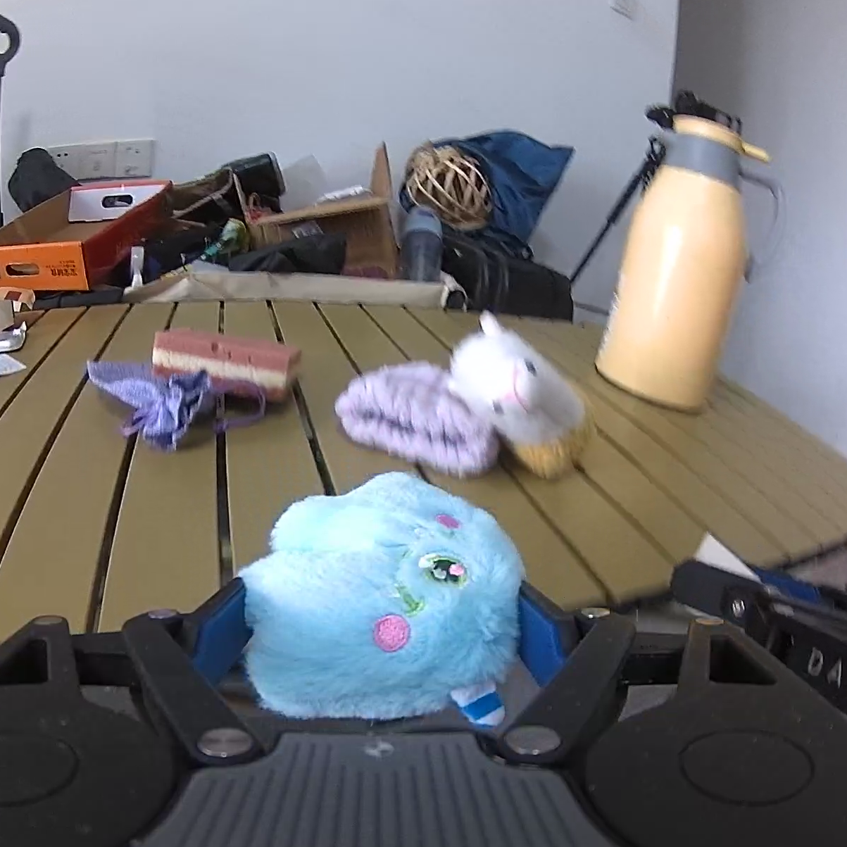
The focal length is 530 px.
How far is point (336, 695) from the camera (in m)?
0.119
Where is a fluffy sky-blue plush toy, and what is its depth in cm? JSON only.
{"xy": [384, 609], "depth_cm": 12.5}
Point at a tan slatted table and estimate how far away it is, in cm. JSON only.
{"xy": [32, 496], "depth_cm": 24.9}
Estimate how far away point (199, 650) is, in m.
0.099
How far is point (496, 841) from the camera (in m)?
0.042
